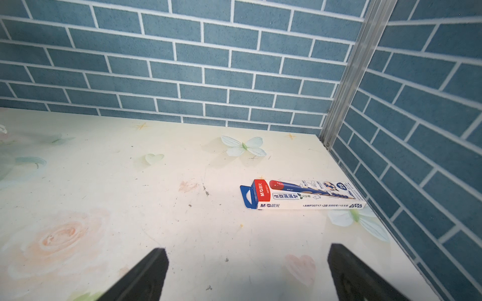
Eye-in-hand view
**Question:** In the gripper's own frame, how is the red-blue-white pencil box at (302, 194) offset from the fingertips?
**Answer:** 9.6 cm right, 8.9 cm down, 16.3 cm forward

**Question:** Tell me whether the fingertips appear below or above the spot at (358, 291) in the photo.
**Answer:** above

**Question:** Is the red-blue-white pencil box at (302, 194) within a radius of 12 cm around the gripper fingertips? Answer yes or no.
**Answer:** no

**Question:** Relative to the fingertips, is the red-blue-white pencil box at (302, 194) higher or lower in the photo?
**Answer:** higher

